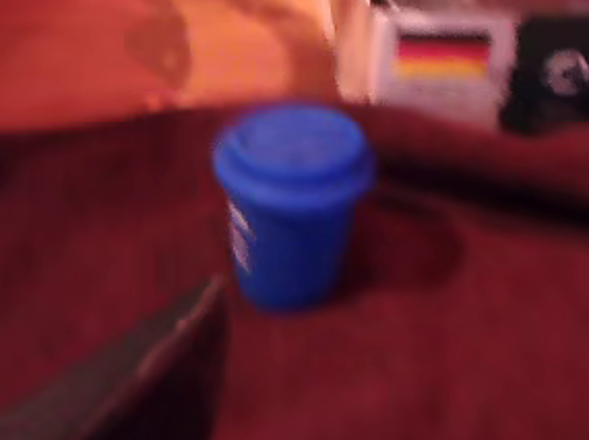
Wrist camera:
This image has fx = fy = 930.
Is the small dark-blue plastic capsule at (288, 205)'s width under 1.9 cm? (Y/N)
N
how long is the thing, the small dark-blue plastic capsule at (288, 205)
4.6 cm
What's the distance from my viewpoint to the small dark-blue plastic capsule at (288, 205)?
19.5 cm
